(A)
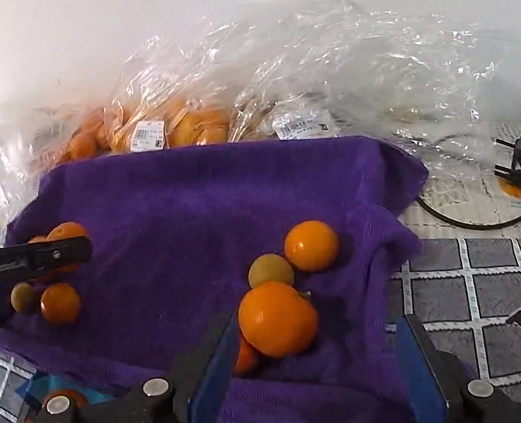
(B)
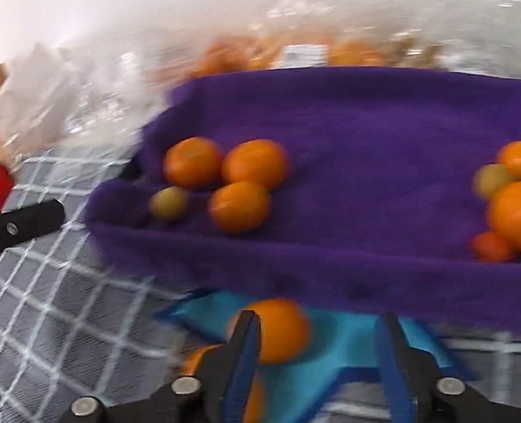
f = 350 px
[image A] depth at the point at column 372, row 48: 28.9 centimeters
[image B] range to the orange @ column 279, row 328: 14.6 centimeters
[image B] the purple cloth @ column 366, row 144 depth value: 25.0 centimeters
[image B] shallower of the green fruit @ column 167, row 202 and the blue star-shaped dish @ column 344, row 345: The blue star-shaped dish
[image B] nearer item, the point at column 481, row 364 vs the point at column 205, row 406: The point at column 205, row 406
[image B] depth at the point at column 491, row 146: 21.7 centimeters
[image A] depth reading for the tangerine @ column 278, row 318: 16.4 centimeters
